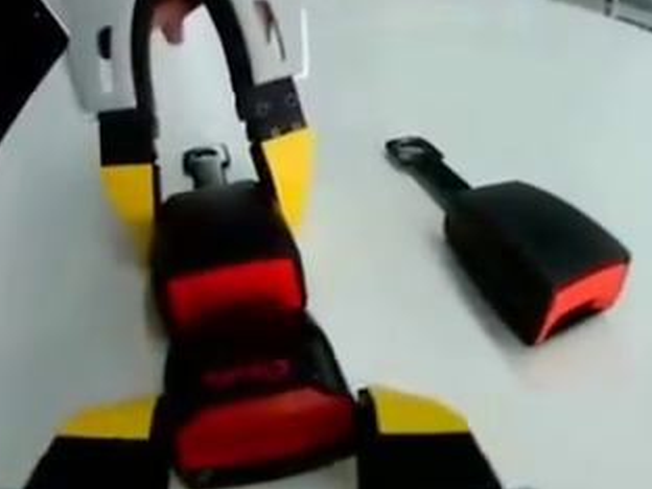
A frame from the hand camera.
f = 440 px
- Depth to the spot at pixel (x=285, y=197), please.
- Approx. 18.0 centimetres
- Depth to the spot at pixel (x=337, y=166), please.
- Approx. 24.8 centimetres
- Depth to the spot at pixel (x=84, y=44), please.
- Approx. 13.7 centimetres
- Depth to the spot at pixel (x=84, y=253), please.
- Approx. 18.7 centimetres
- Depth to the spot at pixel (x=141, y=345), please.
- Approx. 14.7 centimetres
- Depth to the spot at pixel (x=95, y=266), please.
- Approx. 18.1 centimetres
